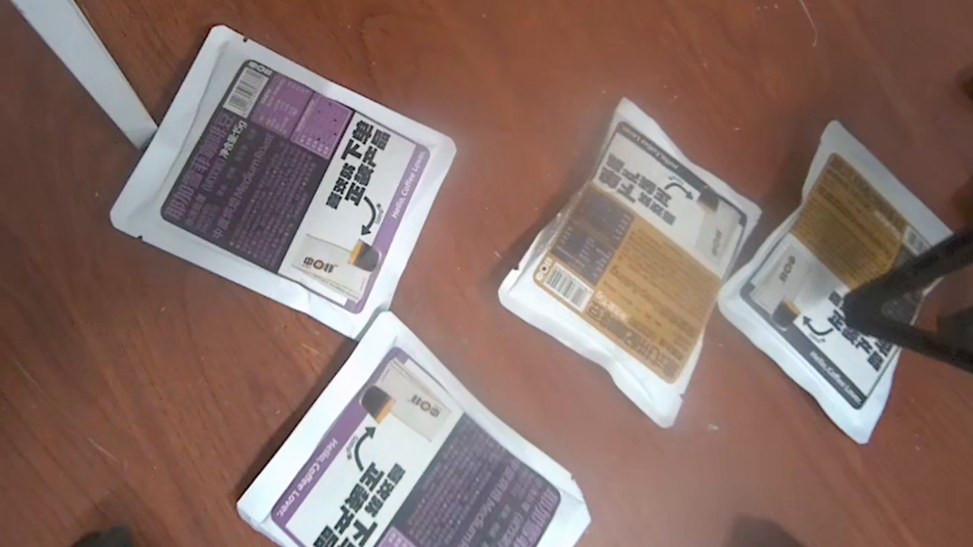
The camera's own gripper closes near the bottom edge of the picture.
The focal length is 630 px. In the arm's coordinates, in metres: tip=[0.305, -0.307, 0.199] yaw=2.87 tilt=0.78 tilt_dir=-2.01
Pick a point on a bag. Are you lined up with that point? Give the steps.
Bag: at (403, 491)
Going straight down, the gripper lands at: (366, 451)
Offset right in the image ≈ 0.015 m
Offset up in the image ≈ -0.014 m
Image right, in the arm's axes = (cos(yaw), sin(yaw)) = (cos(2.87), sin(2.87)) = (-0.963, 0.268)
Image up, in the arm's axes = (-sin(yaw), cos(yaw)) = (-0.268, -0.963)
Move = offset right × image right + offset up × image up = 0.015 × (-0.963, 0.268) + (-0.014) × (-0.268, -0.963) = (-0.011, 0.018) m
Target = tip + move = (0.305, -0.307) + (-0.011, 0.018) = (0.294, -0.289) m
Length of the move = √((-0.011)² + 0.018²) = 0.021 m
Lined up (within 0.02 m)? 0.021 ≥ 0.02, so no
